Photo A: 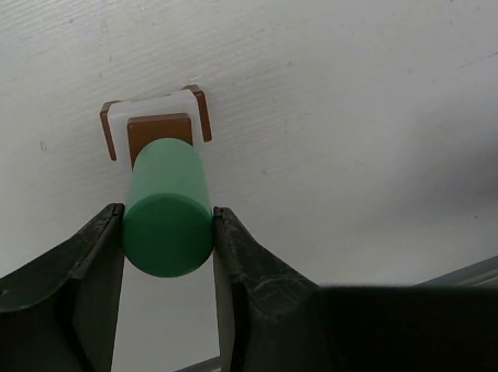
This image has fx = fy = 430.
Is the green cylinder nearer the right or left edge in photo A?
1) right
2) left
2)
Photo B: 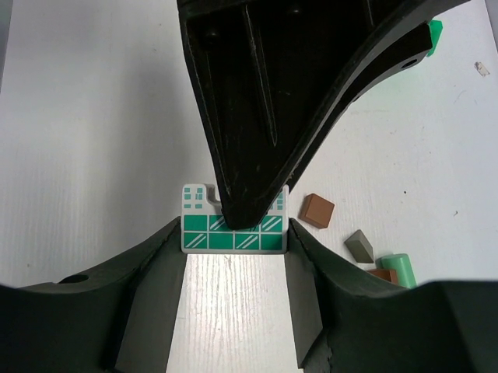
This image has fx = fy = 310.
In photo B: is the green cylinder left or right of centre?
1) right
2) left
1)
